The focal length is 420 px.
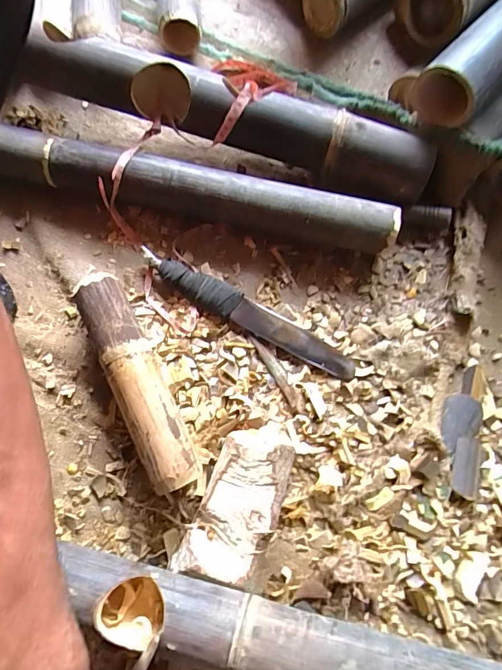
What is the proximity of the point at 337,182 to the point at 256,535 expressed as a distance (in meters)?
0.410

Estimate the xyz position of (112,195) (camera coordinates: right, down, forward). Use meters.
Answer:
(-0.167, -0.169, 0.502)

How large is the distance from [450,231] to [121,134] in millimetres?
449

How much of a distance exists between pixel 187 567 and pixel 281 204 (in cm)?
38.6

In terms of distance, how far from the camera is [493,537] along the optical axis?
0.461 metres

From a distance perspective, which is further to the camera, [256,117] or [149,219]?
[149,219]

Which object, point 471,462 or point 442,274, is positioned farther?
point 442,274

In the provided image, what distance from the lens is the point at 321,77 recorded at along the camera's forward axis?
0.581m

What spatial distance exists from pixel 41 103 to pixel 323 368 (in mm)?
510

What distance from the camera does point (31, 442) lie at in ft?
0.831

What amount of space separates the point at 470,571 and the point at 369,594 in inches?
4.38

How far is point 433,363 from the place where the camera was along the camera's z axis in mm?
494

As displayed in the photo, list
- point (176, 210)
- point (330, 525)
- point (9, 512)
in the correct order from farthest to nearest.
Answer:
point (176, 210), point (330, 525), point (9, 512)

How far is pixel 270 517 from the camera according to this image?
0.404 metres

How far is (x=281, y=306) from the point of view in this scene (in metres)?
0.505

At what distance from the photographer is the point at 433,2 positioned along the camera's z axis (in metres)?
0.502

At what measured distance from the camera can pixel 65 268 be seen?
0.510m

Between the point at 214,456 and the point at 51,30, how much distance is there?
0.525 meters

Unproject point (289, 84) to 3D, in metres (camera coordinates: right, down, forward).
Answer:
(0.052, -0.341, 0.560)

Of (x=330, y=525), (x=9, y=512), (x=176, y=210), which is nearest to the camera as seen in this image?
(x=9, y=512)

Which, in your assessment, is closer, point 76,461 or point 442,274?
point 76,461

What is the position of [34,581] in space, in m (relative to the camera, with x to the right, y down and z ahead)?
(-0.118, 0.134, 0.237)

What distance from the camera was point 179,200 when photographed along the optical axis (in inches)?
19.62
